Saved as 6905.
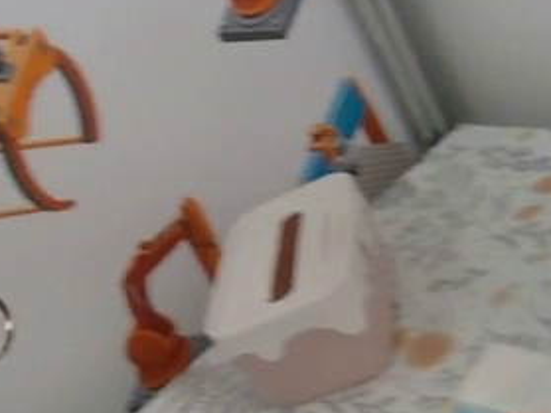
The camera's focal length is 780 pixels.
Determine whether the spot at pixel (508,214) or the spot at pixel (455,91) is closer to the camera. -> spot at pixel (508,214)
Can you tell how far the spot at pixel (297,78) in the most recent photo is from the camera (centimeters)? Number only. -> 85.4
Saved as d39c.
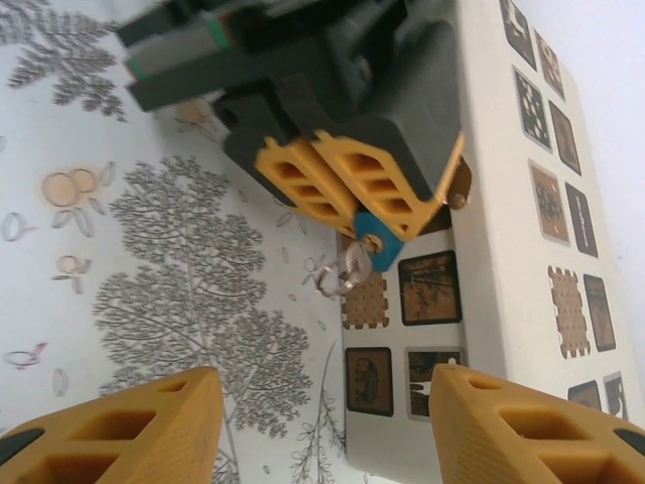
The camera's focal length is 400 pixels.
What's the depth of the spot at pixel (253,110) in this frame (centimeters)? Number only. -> 10.5
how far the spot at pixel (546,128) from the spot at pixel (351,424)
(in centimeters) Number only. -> 18.4
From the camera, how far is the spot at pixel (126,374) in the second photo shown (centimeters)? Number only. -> 13.0
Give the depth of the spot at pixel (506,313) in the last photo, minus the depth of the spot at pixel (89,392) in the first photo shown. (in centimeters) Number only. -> -63.8
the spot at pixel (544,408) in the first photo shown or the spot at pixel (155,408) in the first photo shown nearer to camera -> spot at pixel (544,408) in the first photo shown
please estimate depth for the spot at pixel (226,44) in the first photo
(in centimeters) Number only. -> 81.0
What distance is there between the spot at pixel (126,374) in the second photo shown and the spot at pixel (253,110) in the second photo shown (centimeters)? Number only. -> 9.5
